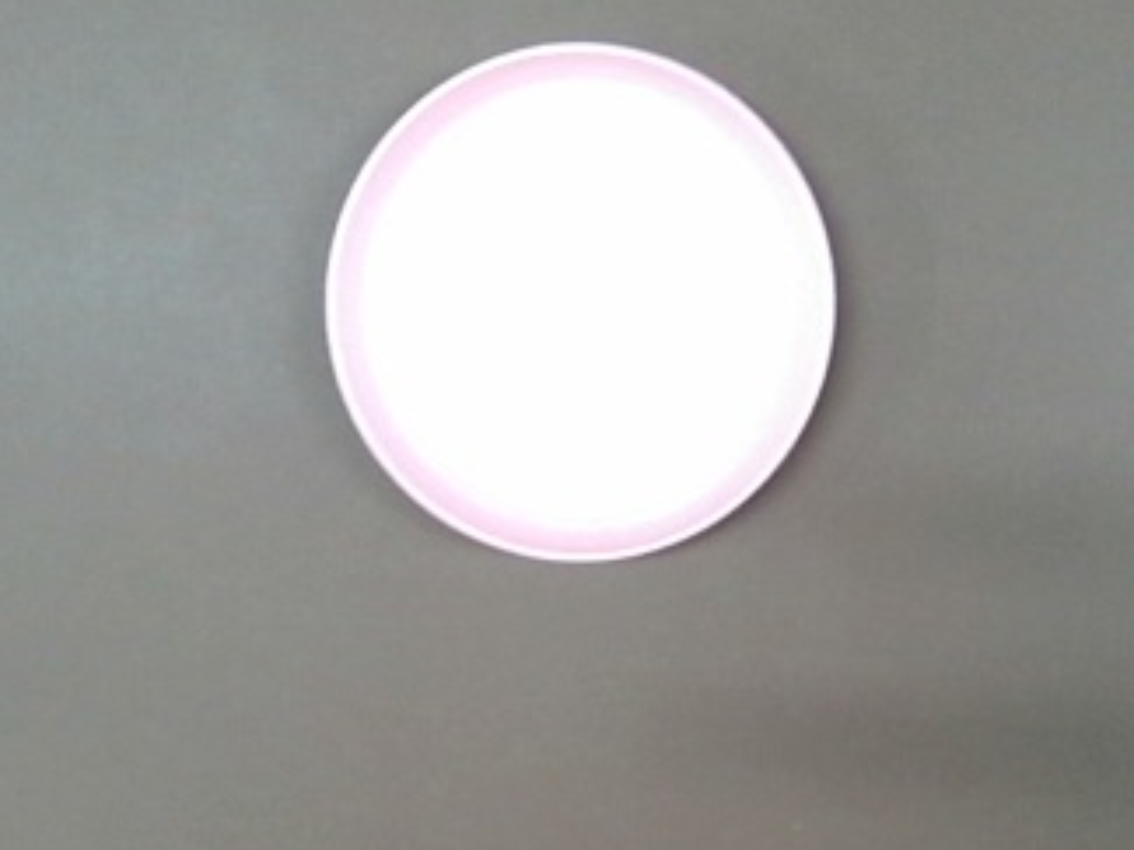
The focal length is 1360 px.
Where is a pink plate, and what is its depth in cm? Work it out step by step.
Location: (582, 299)
Endpoints: (582, 43), (582, 561)
Span in the image = 561 - 43 = 518 px
True span: about 20.0 cm
Distance = focal length * true span / span in the image = 1360 * 20.0 / 518 = 52.5 cm
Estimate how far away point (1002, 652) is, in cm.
57.5
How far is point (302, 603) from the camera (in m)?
0.578
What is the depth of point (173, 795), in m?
0.594
